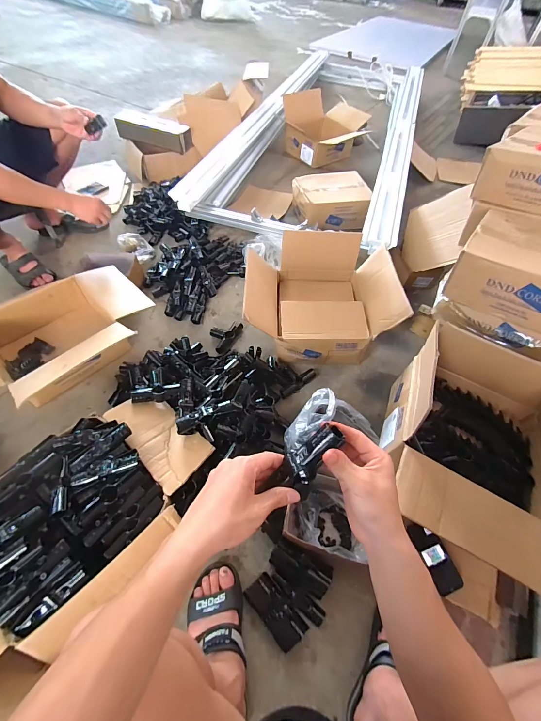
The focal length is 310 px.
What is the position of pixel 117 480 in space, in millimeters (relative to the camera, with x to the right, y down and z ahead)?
(-310, 242, 629)

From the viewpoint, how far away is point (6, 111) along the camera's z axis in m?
1.102

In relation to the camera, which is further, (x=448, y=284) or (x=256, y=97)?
(x=256, y=97)

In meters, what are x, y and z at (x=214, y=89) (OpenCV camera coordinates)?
(-0.325, -1.566, 1.759)

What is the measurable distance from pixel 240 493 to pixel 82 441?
0.531m

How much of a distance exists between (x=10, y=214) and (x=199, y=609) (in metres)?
1.534

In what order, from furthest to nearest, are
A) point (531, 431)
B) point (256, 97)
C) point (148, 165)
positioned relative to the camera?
point (256, 97)
point (148, 165)
point (531, 431)

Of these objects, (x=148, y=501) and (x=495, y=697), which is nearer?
(x=495, y=697)

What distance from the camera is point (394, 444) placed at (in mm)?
692

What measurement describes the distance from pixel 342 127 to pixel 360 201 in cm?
99.2

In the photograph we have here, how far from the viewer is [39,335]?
0.997 meters

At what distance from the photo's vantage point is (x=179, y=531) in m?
0.303

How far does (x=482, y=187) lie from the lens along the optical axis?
3.053 feet

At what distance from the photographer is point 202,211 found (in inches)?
50.07

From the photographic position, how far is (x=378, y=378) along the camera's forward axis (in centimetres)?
102.0

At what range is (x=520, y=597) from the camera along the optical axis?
2.170ft

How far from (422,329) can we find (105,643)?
1.018m

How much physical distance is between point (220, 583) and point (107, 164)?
2114mm

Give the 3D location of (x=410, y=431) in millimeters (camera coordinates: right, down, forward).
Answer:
(295, 150, 649)

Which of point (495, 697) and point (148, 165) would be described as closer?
point (495, 697)

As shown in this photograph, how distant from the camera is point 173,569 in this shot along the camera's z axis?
0.895 feet

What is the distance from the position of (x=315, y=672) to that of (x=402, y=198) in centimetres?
155.8

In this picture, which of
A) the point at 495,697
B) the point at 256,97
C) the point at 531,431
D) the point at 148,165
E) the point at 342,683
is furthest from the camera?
the point at 256,97
